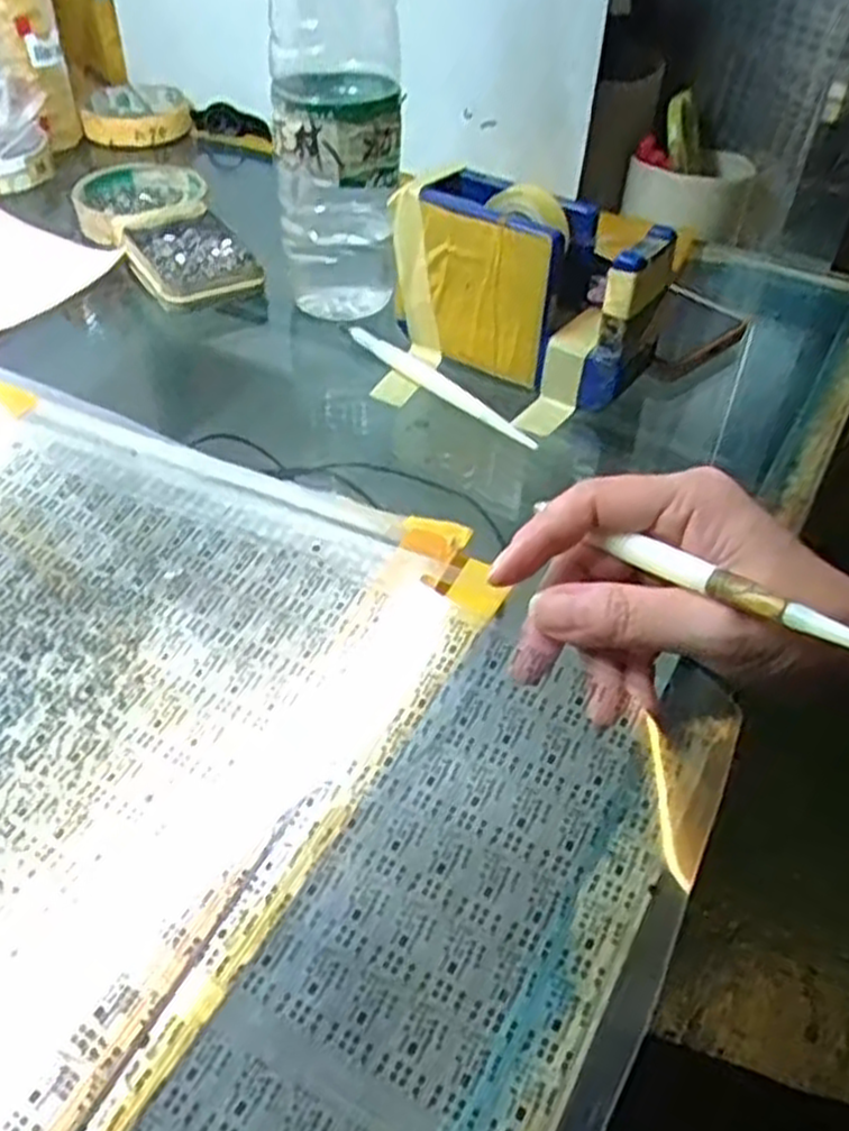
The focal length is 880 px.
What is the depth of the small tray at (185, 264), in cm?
53.1
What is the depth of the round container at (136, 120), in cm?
70.7
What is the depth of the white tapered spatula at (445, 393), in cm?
44.6
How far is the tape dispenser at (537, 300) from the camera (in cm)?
44.1
